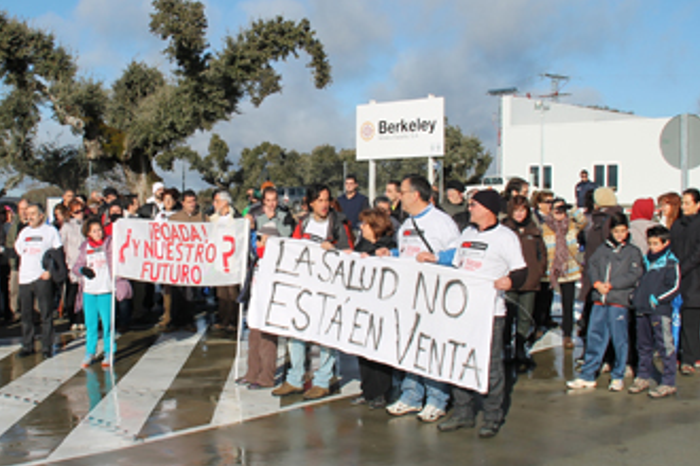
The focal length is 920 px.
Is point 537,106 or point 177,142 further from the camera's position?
point 537,106

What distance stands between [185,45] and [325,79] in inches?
164

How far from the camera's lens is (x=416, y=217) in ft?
27.8

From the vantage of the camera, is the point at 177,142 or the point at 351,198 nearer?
the point at 351,198

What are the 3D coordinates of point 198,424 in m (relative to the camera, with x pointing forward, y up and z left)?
(7.94, -1.67, 1.32)

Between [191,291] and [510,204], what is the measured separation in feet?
20.1

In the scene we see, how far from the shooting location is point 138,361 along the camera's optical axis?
1113 centimetres

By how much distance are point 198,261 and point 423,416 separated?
13.5 ft

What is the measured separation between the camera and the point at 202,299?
55.4 feet

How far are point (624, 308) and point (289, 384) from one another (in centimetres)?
340

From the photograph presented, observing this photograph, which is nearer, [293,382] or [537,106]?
[293,382]

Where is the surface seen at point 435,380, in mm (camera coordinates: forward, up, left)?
(7977, -1265, -730)

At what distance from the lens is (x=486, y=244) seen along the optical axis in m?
7.70

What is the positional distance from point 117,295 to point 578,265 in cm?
654

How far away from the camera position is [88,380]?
988 cm

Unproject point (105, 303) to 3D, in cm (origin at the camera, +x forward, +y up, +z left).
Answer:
(1092, -86, 296)

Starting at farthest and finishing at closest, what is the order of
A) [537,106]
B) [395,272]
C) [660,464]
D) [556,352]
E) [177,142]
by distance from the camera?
[537,106]
[177,142]
[556,352]
[395,272]
[660,464]

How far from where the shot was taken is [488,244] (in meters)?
7.69

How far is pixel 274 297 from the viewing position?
9.04m

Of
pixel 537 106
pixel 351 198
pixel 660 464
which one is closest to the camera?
pixel 660 464

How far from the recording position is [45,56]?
25612 mm

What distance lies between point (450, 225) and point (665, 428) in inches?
97.3

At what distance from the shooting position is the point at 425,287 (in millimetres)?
7984
